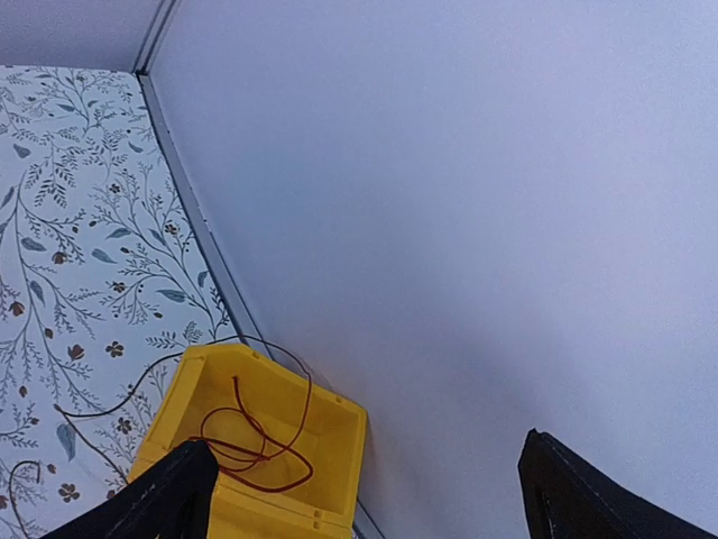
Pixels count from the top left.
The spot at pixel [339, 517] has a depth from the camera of 26.7 cm.
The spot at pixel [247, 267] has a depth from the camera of 45.0 cm.
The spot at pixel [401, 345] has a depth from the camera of 32.7 cm.
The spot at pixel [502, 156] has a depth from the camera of 25.2 cm.
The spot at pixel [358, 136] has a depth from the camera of 32.6 cm.
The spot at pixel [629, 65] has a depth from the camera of 18.4 cm.
